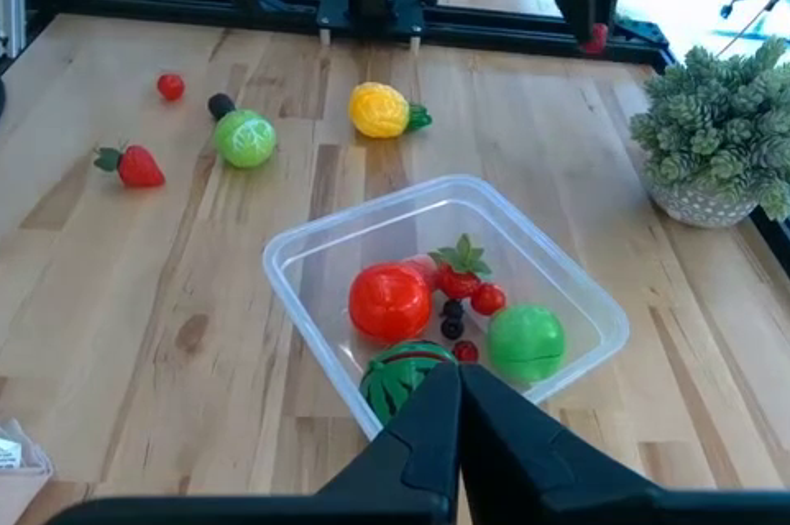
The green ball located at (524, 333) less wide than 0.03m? No
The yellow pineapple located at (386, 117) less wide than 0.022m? No
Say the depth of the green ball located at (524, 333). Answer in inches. About 12.0in
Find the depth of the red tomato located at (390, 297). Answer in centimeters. About 32.8cm
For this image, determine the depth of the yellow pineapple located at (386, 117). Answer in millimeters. About 501mm
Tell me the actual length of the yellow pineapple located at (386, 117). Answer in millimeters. About 75mm
